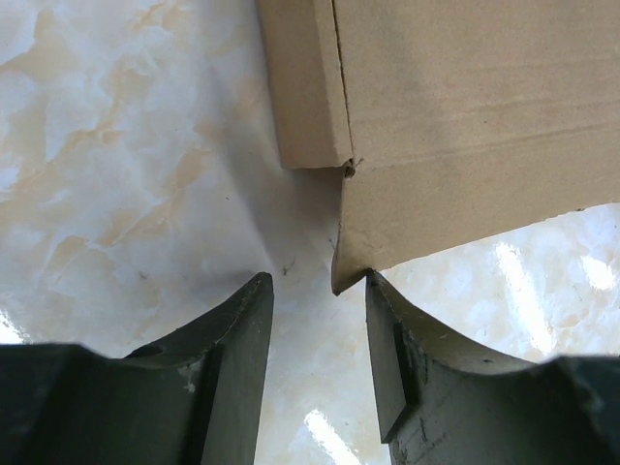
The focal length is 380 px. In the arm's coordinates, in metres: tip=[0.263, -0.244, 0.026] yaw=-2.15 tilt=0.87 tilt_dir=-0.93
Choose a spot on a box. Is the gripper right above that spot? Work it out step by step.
Box: pixel (468, 113)
Spot straight below the gripper: (305, 276)
Offset right in the picture ≈ 0.035 m
Offset up in the picture ≈ 0.058 m
Picture right, in the arm's axes = (cos(yaw), sin(yaw)) = (cos(-2.15), sin(-2.15)) = (-0.547, -0.837)
Picture up, in the arm's axes = (-sin(yaw), cos(yaw)) = (0.837, -0.547)
Move = offset right × picture right + offset up × picture up = 0.035 × (-0.547, -0.837) + 0.058 × (0.837, -0.547) = (0.029, -0.061) m
New position = tip + move = (0.263, -0.244) + (0.029, -0.061) = (0.292, -0.305) m
Length of the move = √(0.029² + (-0.061)²) = 0.068 m
Lined up (within 0.02 m)? 0.068 ≥ 0.02, so no
